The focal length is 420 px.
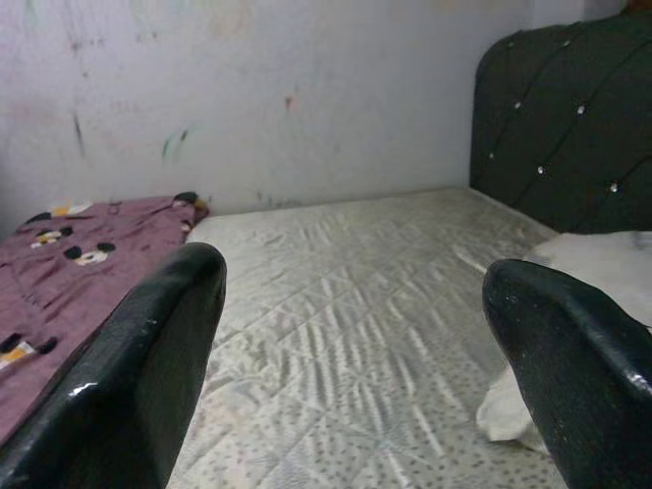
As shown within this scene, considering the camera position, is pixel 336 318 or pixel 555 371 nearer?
pixel 555 371

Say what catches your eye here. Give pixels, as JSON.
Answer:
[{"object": "scuffed white wall", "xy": [256, 92]}]

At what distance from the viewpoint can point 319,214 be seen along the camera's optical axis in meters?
1.456

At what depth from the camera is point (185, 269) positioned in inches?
3.26

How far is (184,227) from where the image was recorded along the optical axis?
1.354 meters

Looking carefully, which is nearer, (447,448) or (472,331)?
(447,448)

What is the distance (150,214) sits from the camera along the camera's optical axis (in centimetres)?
139.1

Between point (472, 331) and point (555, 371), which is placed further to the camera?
point (472, 331)

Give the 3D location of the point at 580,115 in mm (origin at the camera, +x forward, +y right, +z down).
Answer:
(1043, 641, -327)

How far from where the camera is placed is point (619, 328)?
0.065 metres

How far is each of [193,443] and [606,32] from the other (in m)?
1.244

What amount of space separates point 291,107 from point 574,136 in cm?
87.3

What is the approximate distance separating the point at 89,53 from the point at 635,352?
158.3 cm

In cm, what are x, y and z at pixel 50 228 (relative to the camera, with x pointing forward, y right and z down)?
(131.7, -88.3, -5.0)

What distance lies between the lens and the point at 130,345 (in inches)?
2.45

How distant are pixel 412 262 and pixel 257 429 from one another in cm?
61.0

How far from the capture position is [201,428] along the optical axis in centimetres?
61.9

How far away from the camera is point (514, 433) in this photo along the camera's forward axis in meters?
0.533
